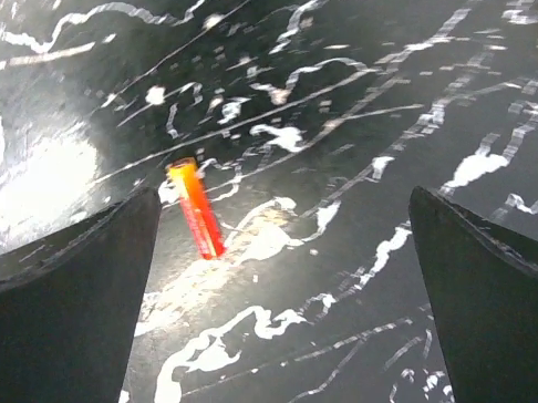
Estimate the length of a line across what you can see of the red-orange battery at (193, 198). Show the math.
Real span ≈ 4.6 cm
Edge pixels: (178, 160), (217, 256)
Span in the image = sqrt((217 - 178)^2 + (256 - 160)^2) = 104 px
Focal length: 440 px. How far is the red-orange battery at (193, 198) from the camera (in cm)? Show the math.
Distance from the camera = focal length * real span / span in the image = 440 * 4.6 / 104 = 19.5 cm
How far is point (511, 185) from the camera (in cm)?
22.2
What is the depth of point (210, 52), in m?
0.169
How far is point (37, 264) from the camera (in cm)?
8.2
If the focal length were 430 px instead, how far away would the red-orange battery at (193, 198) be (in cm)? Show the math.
Distance from the camera = focal length * real span / span in the image = 430 * 4.6 / 104 = 19.0 cm
